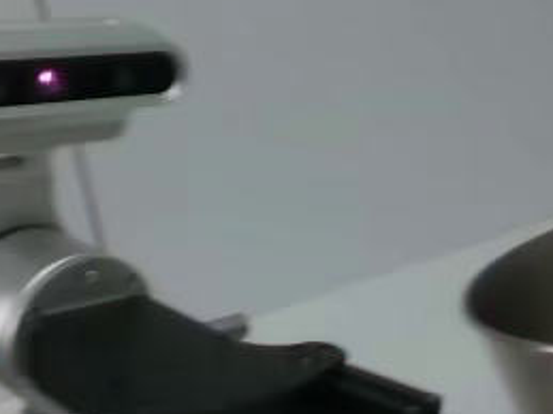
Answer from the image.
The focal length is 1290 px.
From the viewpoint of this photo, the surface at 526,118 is 38.9 in away.
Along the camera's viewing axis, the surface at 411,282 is 36.2 in out.
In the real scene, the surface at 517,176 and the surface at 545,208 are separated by 1.4 in, point to point.
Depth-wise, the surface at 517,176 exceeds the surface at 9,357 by 21.5 in.
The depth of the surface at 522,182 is 39.0 in.
